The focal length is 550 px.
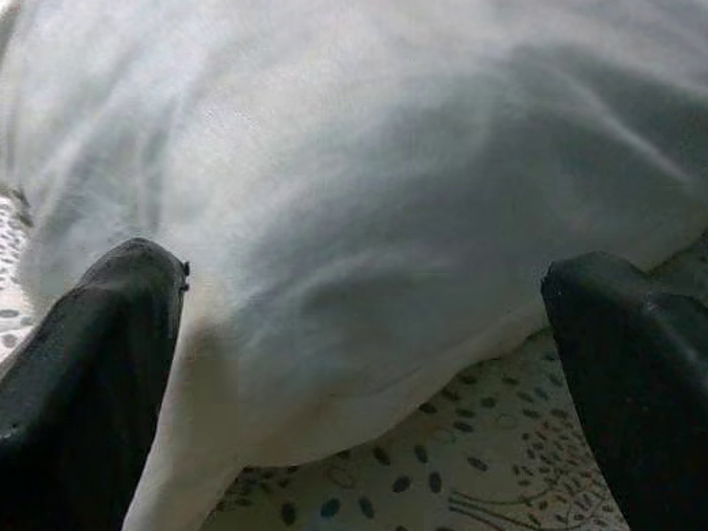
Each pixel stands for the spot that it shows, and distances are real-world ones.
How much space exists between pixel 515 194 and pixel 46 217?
0.486 ft

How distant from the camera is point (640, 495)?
0.253 feet

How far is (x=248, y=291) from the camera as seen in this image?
10.9 centimetres

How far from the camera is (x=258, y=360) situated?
0.357ft

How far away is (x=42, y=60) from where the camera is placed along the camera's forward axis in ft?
0.692

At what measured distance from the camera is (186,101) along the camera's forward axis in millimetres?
143

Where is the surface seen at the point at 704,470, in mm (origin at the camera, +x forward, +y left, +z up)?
(65, -39, -23)

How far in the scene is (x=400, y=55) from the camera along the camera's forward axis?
0.142m

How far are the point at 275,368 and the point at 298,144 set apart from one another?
0.161ft

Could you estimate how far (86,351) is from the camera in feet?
0.207

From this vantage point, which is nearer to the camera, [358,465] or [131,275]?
[131,275]

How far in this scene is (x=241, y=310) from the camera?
0.353ft

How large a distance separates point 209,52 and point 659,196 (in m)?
0.180

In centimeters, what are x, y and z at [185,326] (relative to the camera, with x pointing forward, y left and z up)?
(11.3, 3.5, -1.3)

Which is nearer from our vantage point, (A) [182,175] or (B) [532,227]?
(A) [182,175]

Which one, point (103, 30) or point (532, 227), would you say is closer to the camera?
point (532, 227)

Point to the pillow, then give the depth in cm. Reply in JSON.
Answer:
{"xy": [352, 170], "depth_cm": 12.2}

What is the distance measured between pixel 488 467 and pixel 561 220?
0.358 ft
